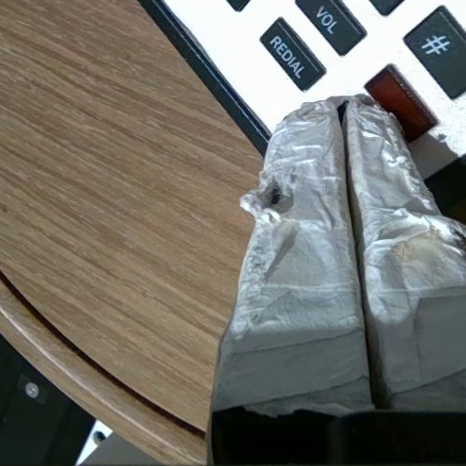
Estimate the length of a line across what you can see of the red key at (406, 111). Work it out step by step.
Real span ~ 1.5 cm
Opposite edges: (376, 73), (424, 133)
Apparent span = sqrt((424 - 376)**2 + (133 - 73)**2) = 77 px
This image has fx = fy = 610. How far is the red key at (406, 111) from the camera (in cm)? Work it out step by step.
Depth = focal length * real span / apparent span = 610 * 1.5 / 77 = 11.9 cm
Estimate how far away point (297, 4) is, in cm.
12.1
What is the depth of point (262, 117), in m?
0.14
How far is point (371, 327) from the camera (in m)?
0.09
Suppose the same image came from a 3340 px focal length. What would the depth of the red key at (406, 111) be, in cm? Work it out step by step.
Depth = focal length * real span / apparent span = 3340 * 1.5 / 77 = 65.1 cm
